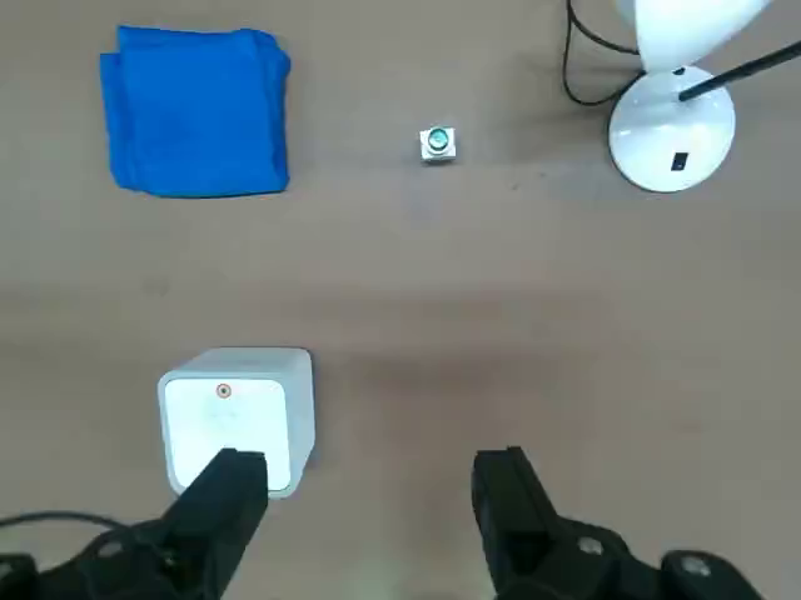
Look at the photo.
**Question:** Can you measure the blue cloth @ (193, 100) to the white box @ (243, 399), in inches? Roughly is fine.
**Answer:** Just about 13 inches.

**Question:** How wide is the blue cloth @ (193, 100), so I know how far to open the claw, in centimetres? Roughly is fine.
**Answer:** That'd be about 21 centimetres.

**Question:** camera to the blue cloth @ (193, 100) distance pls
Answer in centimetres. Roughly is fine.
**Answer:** Somewhere near 54 centimetres.

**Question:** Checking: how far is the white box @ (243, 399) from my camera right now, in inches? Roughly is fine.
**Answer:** 20 inches, roughly.

